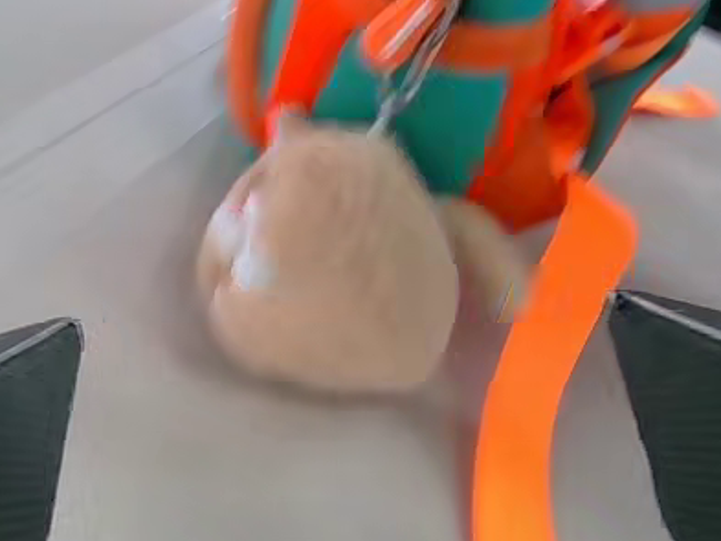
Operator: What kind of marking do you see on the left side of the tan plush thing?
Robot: A white patch
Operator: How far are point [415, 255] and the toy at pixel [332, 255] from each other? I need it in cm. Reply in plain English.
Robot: distance from point [415, 255] to the toy at pixel [332, 255] is roughly 2.3 centimeters
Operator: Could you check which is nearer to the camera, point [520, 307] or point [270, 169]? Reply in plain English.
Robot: Weighing point [520, 307] against point [270, 169] for camera distance, the nearer is point [270, 169].
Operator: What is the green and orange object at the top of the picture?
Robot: A bag
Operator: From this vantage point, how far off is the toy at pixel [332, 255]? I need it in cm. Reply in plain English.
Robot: The toy at pixel [332, 255] appears at a camera distance of 18.5 centimeters.
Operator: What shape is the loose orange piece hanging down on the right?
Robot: A long, flat, curved strip
